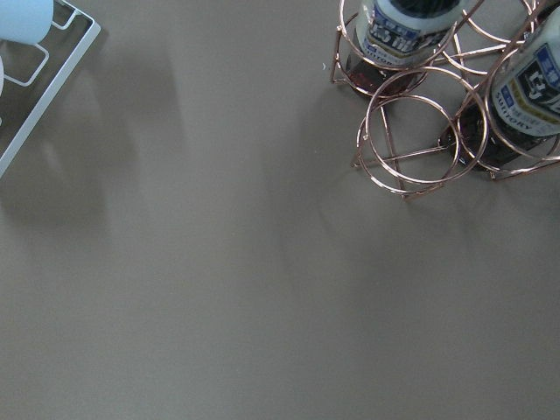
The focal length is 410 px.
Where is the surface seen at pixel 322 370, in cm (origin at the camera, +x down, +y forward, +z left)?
(14.2, 36.7, -3.8)

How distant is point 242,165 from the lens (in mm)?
378

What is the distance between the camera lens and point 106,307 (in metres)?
0.390

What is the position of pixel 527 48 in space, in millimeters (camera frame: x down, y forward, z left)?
(-100, 247, -150)

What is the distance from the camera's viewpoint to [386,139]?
1.194 ft

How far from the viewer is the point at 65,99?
1.306 ft

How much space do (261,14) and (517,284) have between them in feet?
1.092

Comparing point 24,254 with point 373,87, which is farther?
point 24,254

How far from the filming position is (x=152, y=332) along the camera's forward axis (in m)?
0.385

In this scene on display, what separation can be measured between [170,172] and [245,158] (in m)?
0.073

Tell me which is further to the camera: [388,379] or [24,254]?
[24,254]

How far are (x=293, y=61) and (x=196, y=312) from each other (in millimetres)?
249

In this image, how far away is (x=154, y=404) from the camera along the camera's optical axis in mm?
383

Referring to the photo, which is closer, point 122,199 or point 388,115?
point 388,115

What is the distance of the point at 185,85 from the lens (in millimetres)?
385

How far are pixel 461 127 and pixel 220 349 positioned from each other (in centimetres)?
28.9

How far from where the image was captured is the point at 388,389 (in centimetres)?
36.0

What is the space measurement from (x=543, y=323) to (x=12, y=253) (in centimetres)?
49.6

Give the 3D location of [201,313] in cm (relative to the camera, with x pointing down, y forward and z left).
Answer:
(9.4, 38.0, 7.3)

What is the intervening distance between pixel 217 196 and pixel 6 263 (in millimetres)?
224

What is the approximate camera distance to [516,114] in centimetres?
27.1
